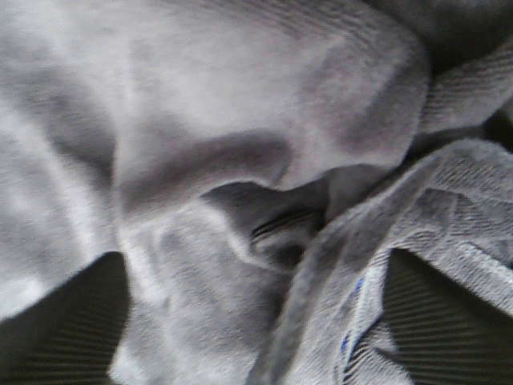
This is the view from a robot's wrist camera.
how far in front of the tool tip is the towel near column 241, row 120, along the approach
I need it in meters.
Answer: approx. 0.024 m
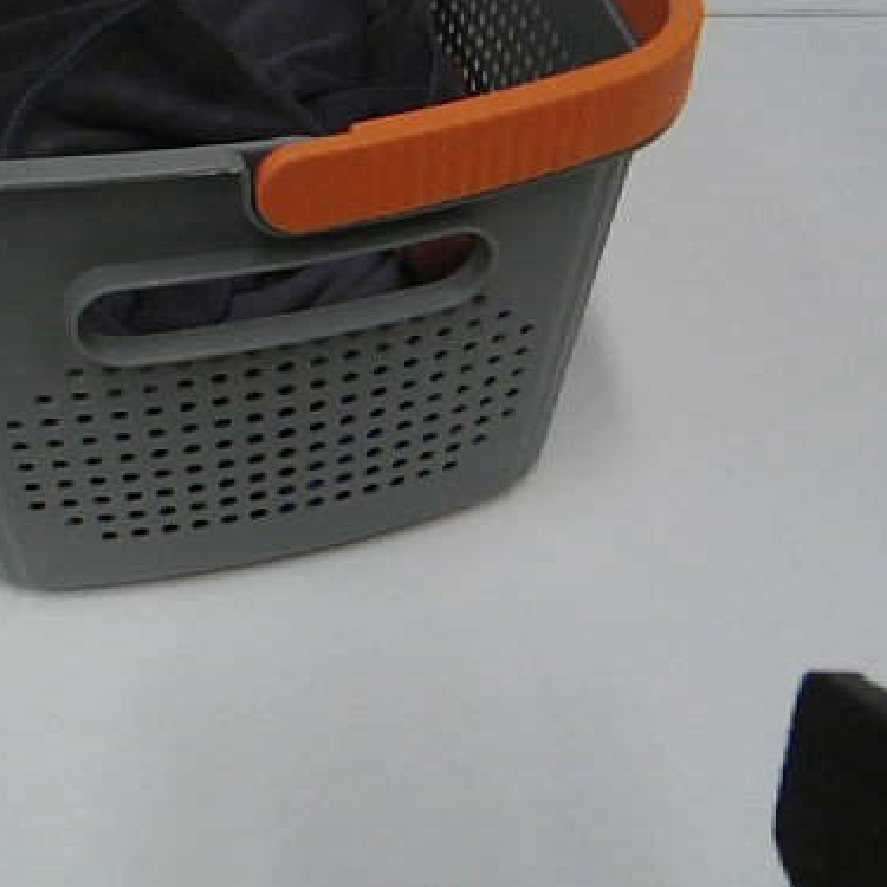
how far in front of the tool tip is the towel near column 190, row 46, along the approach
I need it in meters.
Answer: approx. 0.405 m
